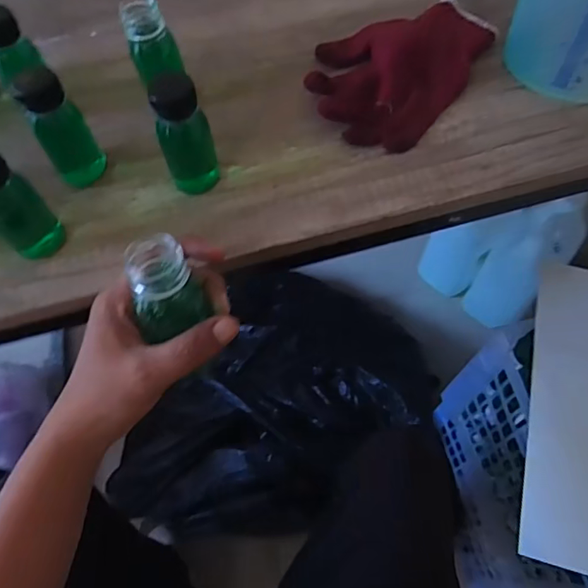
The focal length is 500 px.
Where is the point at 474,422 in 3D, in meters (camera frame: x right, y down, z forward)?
(0.268, 0.191, 0.761)

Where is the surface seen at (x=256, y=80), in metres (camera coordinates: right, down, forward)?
(-0.034, -0.194, 0.453)

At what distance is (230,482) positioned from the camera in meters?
0.90

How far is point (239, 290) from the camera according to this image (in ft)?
3.56

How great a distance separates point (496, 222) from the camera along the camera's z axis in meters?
0.93

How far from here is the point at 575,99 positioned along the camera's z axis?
0.43m

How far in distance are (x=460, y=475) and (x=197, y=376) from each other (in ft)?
1.67

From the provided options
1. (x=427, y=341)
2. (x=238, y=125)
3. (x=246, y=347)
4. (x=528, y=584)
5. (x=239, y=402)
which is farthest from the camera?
(x=427, y=341)

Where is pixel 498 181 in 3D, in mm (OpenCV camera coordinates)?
(161, -89, 402)

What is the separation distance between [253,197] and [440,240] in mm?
746

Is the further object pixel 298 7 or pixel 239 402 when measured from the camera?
pixel 239 402

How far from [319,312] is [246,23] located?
64.6cm

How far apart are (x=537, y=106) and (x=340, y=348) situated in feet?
2.15

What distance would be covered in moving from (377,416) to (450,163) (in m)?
0.63

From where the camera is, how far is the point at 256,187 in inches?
16.09

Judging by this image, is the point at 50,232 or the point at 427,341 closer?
the point at 50,232

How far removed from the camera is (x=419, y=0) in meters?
0.50

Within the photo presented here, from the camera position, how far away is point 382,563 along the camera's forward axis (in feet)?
1.64

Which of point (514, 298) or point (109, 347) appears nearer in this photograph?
point (109, 347)

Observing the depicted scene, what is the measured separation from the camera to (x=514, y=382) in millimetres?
575

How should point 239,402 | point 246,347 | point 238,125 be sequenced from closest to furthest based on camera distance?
point 238,125 < point 239,402 < point 246,347

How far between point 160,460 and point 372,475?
1.768 feet

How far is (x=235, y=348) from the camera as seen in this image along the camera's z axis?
1049 millimetres
